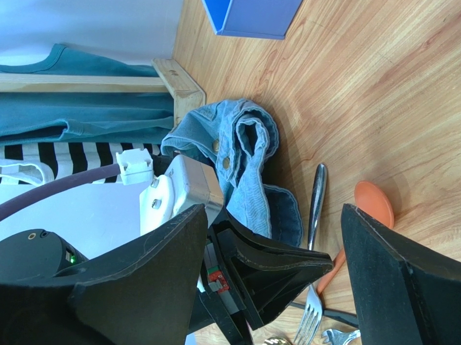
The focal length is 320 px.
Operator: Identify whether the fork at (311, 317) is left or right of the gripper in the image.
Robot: right
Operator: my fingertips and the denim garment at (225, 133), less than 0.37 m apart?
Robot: yes
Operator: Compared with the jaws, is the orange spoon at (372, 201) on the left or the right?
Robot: right
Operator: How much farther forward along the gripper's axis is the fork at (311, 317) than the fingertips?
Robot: 0.5 in
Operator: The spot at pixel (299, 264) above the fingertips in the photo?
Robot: no
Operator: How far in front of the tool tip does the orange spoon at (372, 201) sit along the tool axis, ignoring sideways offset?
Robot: 2.0 in
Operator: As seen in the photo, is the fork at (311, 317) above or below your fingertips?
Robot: below
